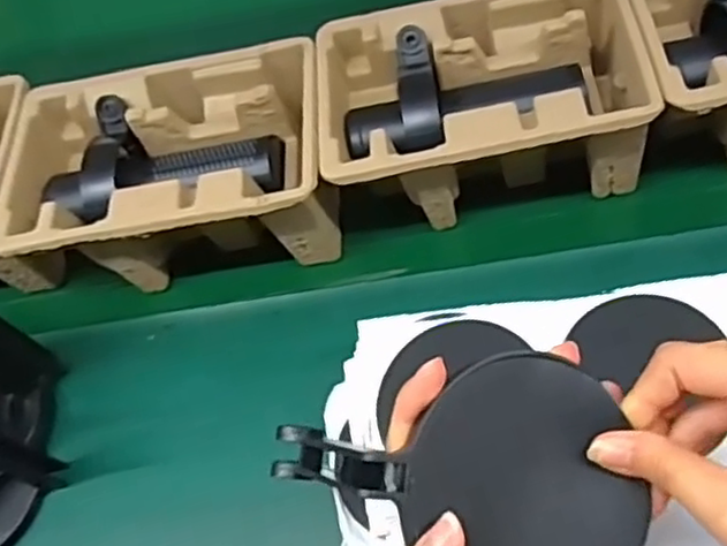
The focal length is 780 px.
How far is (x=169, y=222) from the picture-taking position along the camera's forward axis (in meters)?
0.521

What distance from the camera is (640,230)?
0.584 m

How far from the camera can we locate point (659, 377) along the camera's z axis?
289 millimetres

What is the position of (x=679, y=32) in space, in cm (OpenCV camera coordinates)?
(23.5, -17.9, 54.8)

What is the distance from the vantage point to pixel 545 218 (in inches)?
23.64

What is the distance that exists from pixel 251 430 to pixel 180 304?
0.129m

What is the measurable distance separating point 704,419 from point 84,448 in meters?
0.434

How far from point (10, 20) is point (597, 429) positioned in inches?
59.82

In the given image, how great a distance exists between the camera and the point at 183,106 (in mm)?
606

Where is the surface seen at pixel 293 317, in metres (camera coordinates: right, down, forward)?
(-0.050, 0.032, 0.594)

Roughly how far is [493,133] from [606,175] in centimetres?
10.4

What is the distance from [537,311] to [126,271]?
0.304 meters

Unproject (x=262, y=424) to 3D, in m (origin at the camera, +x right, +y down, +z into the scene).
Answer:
(-0.066, 0.101, 0.550)

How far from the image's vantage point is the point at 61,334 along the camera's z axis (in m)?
0.628

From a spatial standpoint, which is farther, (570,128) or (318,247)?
(318,247)

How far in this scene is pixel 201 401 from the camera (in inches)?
22.51

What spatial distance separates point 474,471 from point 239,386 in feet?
0.979

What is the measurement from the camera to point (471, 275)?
0.577 metres

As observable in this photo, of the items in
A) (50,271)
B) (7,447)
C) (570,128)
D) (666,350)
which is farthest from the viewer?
(50,271)

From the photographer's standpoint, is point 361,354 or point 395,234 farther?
point 395,234

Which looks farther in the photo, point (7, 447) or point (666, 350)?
point (7, 447)

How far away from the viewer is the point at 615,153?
522mm

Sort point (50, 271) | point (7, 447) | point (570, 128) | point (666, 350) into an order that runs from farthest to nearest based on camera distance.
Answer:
point (50, 271)
point (7, 447)
point (570, 128)
point (666, 350)
